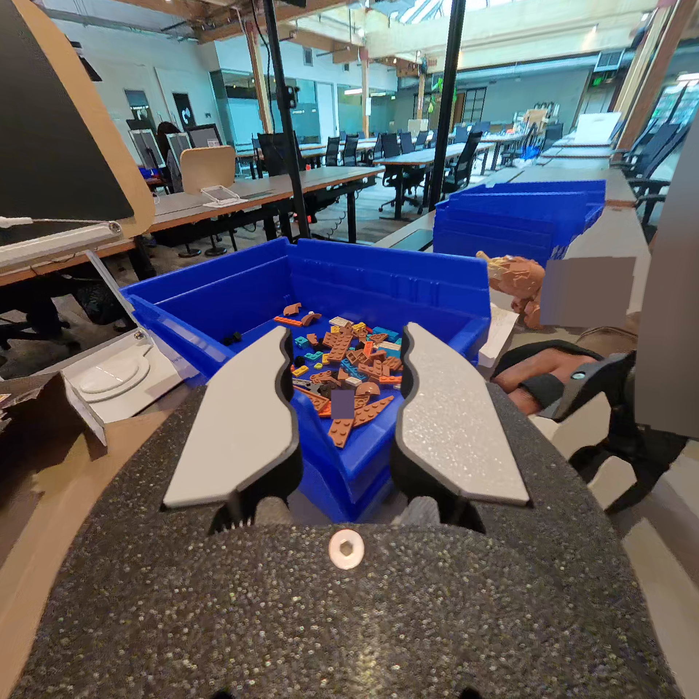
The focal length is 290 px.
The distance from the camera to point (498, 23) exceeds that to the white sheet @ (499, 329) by 440.9 centimeters.
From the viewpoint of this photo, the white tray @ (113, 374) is 36.9 centimeters away.
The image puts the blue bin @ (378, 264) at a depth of 32.3 centimeters.
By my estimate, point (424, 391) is 8.9 centimeters from the camera.
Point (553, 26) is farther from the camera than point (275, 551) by 458.1 centimeters.
